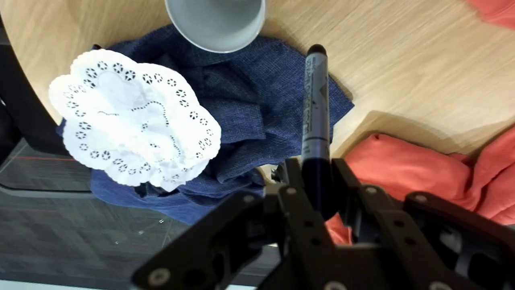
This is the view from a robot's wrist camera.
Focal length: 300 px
Would a line sliding down from the top of the photo reach the mug before the white doily? -> yes
Would the white doily survive a crop that discards the left half of the image? -> no
